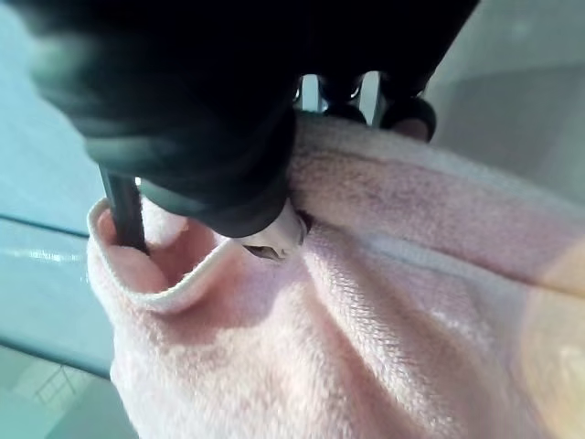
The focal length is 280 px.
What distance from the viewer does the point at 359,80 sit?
0.103m

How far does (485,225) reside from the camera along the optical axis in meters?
0.101

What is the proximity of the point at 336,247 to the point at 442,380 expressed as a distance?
5.7 centimetres

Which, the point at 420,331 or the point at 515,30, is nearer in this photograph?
the point at 420,331

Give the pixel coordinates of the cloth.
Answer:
(384,301)

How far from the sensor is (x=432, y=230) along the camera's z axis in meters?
0.102

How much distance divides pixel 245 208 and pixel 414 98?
0.086 meters

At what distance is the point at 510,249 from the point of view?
111 millimetres

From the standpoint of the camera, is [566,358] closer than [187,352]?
No

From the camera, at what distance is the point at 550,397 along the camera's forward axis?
13.4 centimetres

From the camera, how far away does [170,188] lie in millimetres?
58

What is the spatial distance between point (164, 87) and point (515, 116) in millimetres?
163

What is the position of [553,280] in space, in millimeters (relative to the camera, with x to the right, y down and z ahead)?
(130, 25, 131)

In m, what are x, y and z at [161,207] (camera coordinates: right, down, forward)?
(-0.029, -0.005, 0.065)

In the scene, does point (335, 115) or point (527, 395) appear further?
point (527, 395)

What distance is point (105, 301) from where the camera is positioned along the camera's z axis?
0.309 feet

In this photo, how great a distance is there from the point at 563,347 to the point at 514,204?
0.318 ft

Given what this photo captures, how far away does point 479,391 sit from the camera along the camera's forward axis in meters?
0.108
